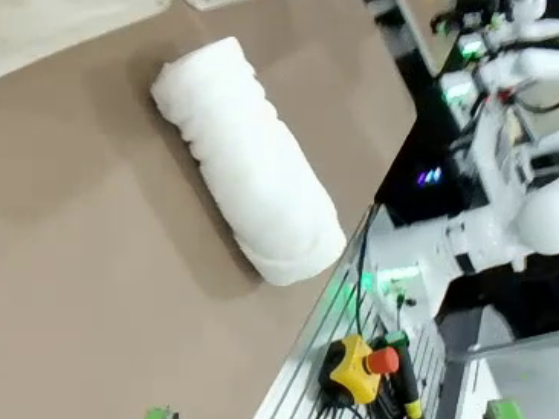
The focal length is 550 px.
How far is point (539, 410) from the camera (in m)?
2.684
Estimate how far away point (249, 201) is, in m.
0.427
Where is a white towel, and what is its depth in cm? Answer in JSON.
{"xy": [246, 164], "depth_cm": 41.8}
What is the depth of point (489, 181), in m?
2.045
